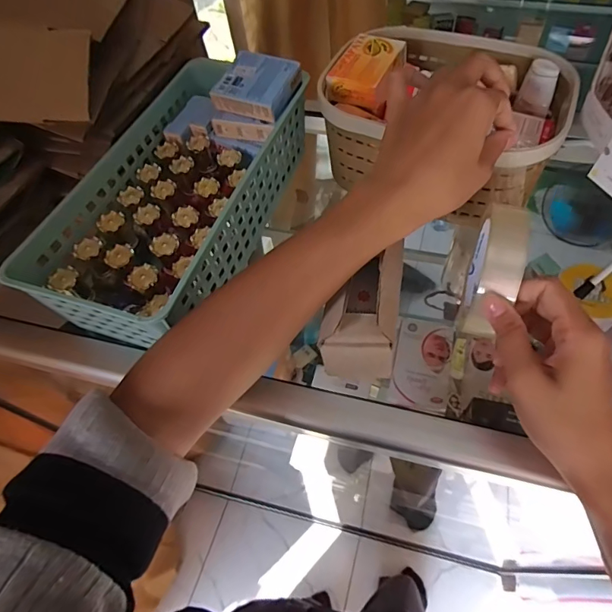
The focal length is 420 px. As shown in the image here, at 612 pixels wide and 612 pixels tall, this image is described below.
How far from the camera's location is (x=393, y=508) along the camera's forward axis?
1197 millimetres

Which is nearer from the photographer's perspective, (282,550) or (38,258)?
(38,258)

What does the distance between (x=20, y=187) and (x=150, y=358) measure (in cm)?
25.7

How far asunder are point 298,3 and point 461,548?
138.7 cm

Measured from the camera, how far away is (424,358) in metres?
0.549

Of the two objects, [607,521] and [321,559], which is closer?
[607,521]

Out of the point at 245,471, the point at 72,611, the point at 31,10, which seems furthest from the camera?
the point at 245,471

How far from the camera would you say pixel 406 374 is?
54.0 centimetres

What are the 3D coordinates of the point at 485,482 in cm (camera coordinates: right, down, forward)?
(50.1, 48.7, 118.5)

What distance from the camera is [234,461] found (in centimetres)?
129.5

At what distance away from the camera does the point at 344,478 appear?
1251mm

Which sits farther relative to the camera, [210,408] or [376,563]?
[376,563]

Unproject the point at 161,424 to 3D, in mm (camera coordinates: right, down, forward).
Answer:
(-88, 72, 272)

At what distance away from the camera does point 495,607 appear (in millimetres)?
1084

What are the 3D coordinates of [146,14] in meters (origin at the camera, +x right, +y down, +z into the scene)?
(-0.161, -0.298, 0.423)

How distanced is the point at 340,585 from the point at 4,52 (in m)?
1.284

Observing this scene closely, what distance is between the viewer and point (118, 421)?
24.8cm

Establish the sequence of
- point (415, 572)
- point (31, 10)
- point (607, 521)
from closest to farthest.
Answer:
point (607, 521)
point (31, 10)
point (415, 572)

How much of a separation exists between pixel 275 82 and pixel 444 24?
145.6 centimetres

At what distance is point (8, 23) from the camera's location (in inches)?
17.42

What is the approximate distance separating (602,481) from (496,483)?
1.077 metres

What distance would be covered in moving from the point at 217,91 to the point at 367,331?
0.261 meters

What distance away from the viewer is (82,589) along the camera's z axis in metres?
0.204
